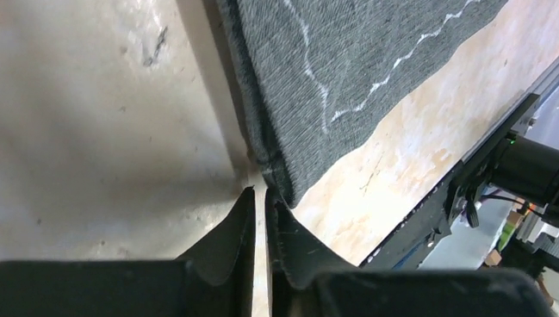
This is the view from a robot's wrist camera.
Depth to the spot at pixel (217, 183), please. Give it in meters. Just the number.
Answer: 0.139
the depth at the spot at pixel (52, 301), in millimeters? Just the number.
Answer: 31
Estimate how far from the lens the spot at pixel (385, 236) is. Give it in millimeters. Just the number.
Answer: 316
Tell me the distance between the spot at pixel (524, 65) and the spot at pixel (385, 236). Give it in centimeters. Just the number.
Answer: 24.1
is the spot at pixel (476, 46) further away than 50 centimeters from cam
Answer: nope
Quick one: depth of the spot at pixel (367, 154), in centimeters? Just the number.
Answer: 22.0
